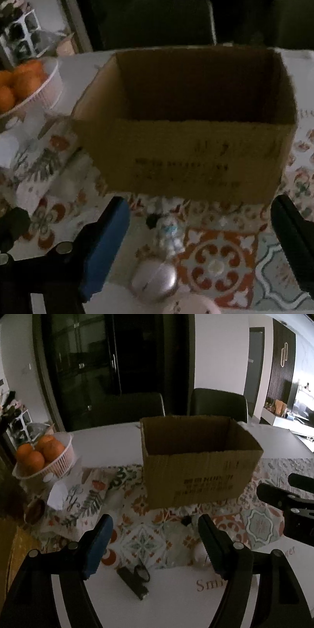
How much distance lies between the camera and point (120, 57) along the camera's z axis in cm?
32.5

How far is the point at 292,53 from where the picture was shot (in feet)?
1.61

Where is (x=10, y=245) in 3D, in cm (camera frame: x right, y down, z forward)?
(-9.6, 5.7, 12.4)

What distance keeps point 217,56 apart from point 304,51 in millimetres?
384

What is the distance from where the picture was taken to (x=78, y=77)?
0.62 metres

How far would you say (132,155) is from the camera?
261 mm

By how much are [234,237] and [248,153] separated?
0.12m

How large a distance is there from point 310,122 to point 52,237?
1.542 feet

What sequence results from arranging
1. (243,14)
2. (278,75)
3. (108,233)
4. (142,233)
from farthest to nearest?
(243,14)
(142,233)
(278,75)
(108,233)

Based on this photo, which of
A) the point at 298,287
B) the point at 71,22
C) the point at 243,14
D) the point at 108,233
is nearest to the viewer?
the point at 108,233

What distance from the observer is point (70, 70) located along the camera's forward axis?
67.0 centimetres

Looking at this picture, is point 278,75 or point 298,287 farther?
point 278,75

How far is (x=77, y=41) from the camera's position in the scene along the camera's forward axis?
1.65 metres

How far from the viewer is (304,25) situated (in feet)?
1.85

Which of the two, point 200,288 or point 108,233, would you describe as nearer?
point 108,233

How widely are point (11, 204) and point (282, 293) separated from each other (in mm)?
415

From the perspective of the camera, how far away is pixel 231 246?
271 millimetres

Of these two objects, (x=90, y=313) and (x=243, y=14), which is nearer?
(x=90, y=313)

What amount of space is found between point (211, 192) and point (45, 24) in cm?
195.8

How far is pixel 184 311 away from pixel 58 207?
0.26 meters

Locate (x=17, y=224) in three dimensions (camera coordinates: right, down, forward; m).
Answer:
(-0.094, 0.045, 0.134)

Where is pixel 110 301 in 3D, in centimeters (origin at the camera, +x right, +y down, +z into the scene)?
(-6.6, 18.2, 26.1)

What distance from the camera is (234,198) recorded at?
28.9cm
